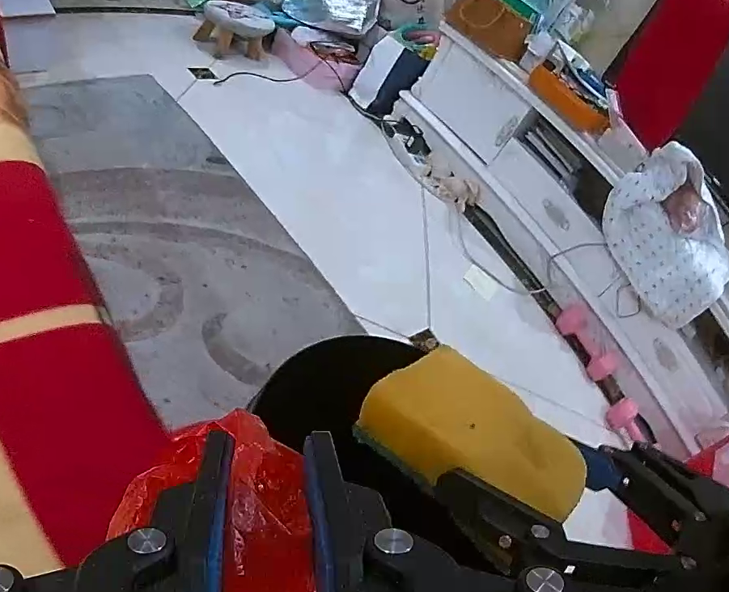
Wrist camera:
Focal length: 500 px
How much distance separates the camera from the surface at (x=145, y=120)?
A. 1138 mm
B. 613 mm
A. 1138 mm
Length of the straight line joining the surface at (x=280, y=62) and the surface at (x=192, y=260)?
A. 1992 mm
B. 1163 mm
B. 1163 mm
How far off is the surface at (x=280, y=62) from whoever took this picture?
A. 1734 mm
B. 3745 mm
C. 8086 mm
A. 1734 mm
